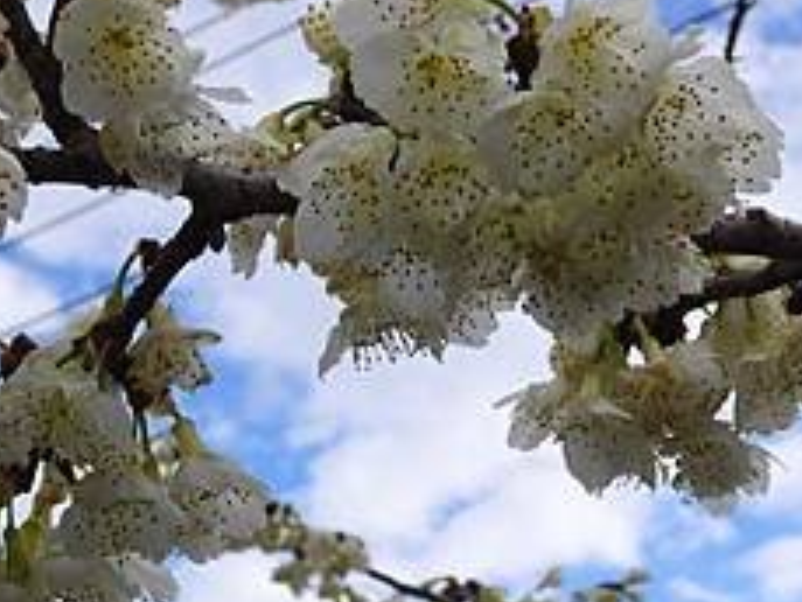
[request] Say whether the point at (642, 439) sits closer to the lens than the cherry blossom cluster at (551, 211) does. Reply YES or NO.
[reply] NO
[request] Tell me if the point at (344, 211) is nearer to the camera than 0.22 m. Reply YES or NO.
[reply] NO
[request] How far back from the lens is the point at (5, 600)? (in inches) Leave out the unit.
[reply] 14.1
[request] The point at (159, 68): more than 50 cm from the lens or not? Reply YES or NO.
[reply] NO
